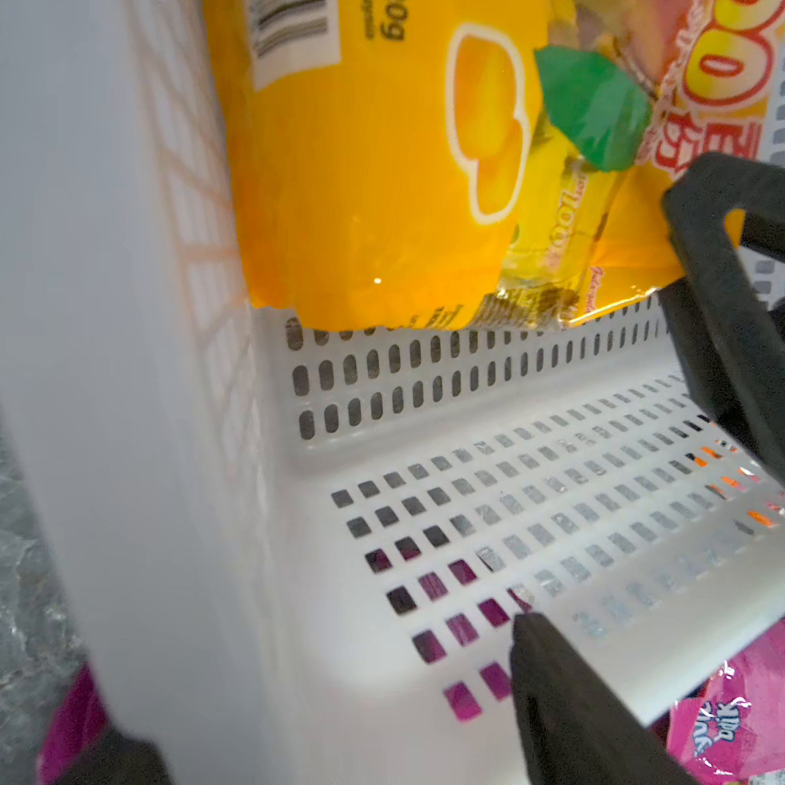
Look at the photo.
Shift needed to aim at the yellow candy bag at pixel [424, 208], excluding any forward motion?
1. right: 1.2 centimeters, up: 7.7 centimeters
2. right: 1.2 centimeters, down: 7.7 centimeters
1. right: 1.2 centimeters, up: 7.7 centimeters
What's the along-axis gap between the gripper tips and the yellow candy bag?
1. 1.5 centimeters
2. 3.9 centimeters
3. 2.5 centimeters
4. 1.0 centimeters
2. 3.9 centimeters
